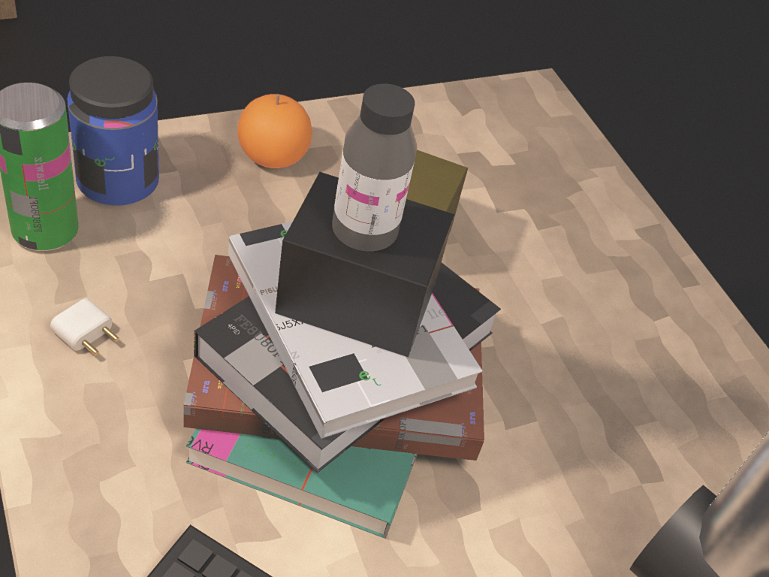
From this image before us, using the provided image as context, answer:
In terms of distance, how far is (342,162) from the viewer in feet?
1.993

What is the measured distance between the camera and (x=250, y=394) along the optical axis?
0.685 meters

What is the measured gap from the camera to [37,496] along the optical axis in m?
0.679

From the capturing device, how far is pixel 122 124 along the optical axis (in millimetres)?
798

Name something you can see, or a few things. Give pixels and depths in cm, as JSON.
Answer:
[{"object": "box", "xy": [360, 279], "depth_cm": 63.9}, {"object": "bottle", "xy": [375, 170], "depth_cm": 58.8}]

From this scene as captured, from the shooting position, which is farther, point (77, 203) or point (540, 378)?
point (77, 203)

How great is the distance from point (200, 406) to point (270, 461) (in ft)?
0.203

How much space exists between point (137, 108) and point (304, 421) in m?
0.303

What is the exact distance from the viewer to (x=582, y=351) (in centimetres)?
83.4

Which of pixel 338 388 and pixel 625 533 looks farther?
pixel 625 533

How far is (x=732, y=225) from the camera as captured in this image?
2.139m

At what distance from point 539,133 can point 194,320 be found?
1.371ft

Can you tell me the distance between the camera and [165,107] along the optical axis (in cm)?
212.3

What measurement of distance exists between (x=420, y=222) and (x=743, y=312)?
1475 millimetres

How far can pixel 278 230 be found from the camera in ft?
2.430

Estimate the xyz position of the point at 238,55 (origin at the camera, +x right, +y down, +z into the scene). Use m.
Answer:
(-0.328, -0.524, 2.279)

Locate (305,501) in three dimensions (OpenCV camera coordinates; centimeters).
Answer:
(-5.5, 14.7, 70.0)

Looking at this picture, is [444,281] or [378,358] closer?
[378,358]
